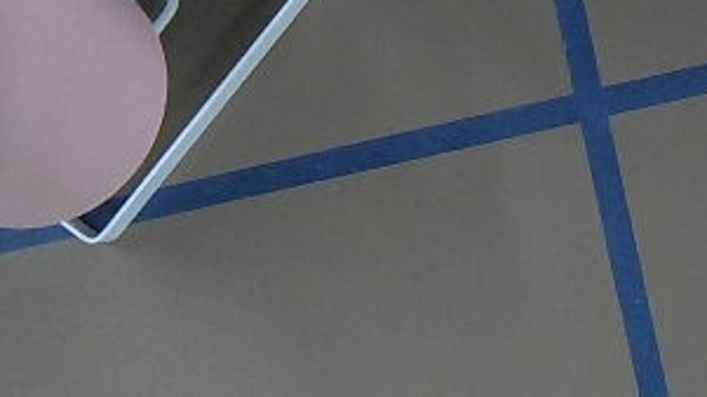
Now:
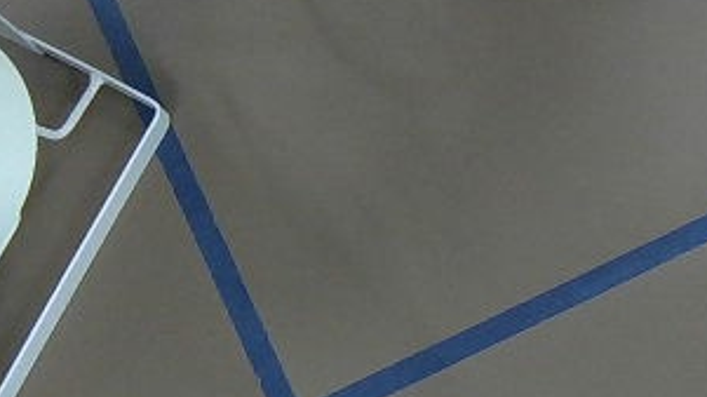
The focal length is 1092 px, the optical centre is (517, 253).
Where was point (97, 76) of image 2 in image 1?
out of view
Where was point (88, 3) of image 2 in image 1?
out of view
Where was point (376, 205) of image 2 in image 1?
out of view
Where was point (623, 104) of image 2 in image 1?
out of view
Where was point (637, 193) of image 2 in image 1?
out of view
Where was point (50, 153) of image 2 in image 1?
out of view
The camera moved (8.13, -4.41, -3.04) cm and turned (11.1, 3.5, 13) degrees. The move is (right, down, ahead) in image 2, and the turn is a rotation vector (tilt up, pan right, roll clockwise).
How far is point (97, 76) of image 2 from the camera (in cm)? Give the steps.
Same point in image 1: out of view, so can't triangulate
Depth by eye ≈ 40.9 cm
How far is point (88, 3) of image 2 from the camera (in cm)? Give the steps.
Same point in image 1: out of view, so can't triangulate
Depth by eye ≈ 42.5 cm
